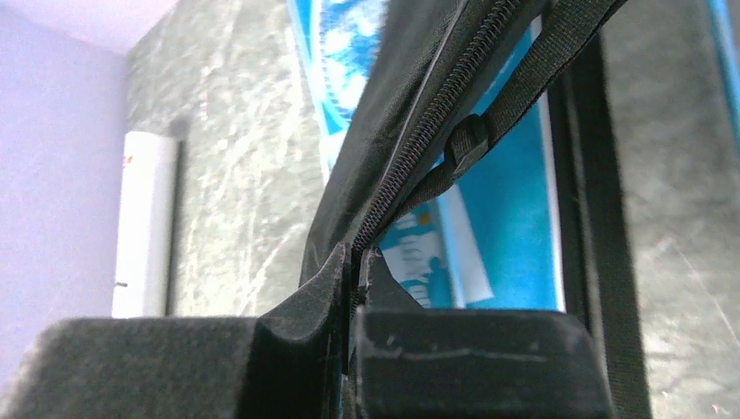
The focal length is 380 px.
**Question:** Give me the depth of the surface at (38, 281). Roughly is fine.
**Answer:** Around 23 inches.

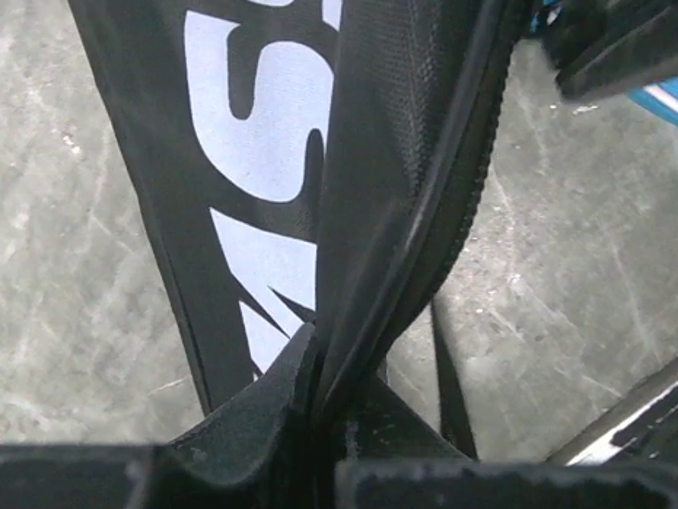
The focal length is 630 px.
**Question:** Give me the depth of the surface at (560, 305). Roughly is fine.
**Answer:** Around 9 inches.

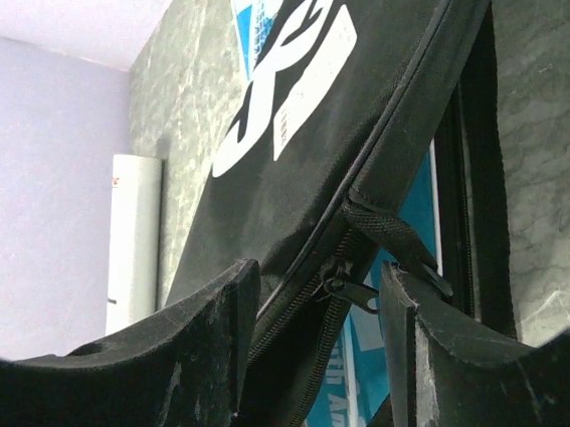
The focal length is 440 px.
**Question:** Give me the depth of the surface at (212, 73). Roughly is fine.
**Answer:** Around 21 inches.

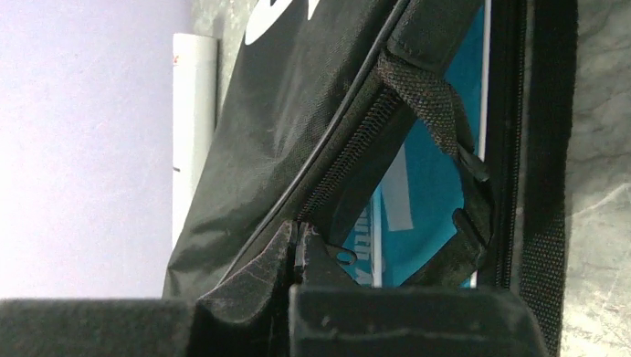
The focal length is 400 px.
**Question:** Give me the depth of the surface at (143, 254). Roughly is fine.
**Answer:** Around 31 inches.

